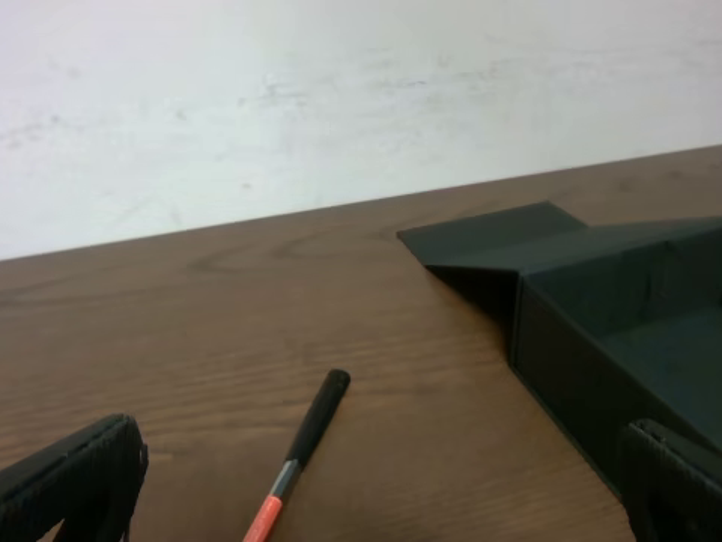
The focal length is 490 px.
box wall position in the image:
(569,369)
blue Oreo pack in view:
N
